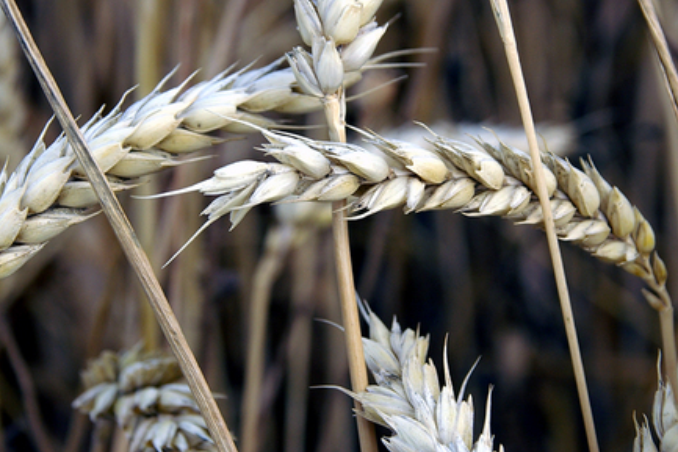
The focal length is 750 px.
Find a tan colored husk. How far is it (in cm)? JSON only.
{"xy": [443, 191], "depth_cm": 13.4}
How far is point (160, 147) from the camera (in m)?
0.138
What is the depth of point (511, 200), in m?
0.135
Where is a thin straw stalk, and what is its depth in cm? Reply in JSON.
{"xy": [656, 33], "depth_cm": 15.4}
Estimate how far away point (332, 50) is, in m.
0.128
